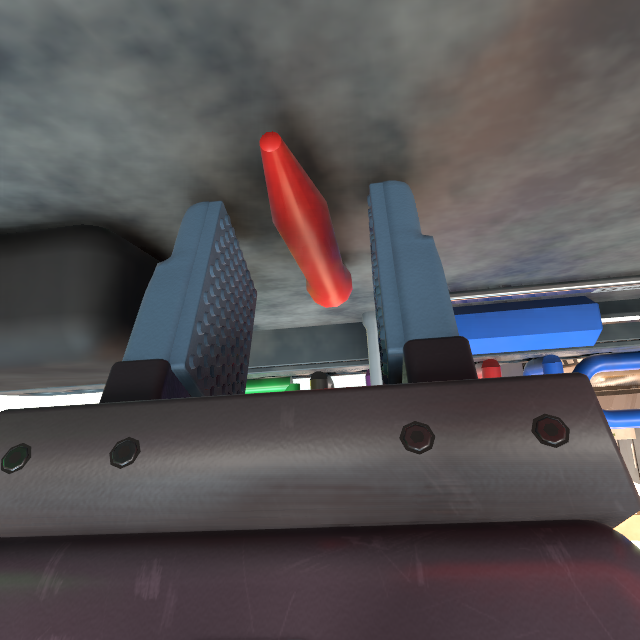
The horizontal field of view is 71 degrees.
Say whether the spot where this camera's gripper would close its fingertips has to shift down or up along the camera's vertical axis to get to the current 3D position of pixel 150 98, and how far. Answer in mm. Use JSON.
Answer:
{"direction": "up", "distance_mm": 18}

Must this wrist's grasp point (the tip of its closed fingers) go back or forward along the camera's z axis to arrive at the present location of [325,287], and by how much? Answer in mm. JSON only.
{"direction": "forward", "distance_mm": 24}

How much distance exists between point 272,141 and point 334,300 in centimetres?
9.3

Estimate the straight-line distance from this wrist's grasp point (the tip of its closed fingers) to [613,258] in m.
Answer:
0.15

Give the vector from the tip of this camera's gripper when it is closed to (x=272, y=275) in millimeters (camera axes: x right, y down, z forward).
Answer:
(-16, 3, 59)

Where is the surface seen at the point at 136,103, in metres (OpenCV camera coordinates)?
(-0.033, -0.039, 0.081)

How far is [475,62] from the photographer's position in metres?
0.08

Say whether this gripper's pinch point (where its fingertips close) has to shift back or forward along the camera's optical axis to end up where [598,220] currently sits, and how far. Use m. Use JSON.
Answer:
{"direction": "forward", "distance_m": 0.020}

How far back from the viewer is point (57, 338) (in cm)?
11.5

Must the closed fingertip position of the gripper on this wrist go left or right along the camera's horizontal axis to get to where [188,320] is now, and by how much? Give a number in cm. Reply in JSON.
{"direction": "left", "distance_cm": 2.3}

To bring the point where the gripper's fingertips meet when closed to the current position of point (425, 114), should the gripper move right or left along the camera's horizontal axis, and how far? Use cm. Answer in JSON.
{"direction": "right", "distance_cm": 2.5}

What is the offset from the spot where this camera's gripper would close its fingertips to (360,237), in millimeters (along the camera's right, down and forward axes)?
(18, -6, 22)

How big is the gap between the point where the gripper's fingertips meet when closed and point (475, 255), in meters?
0.08

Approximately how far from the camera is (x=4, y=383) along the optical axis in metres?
0.17

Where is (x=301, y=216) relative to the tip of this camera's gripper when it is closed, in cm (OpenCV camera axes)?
(0.0, -0.1, -3.0)

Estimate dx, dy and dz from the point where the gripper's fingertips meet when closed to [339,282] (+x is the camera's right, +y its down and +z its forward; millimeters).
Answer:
(11, 8, 27)

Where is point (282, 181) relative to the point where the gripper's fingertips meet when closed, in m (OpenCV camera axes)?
(-0.003, -0.006, -0.042)

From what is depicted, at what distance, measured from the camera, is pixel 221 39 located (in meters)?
0.07
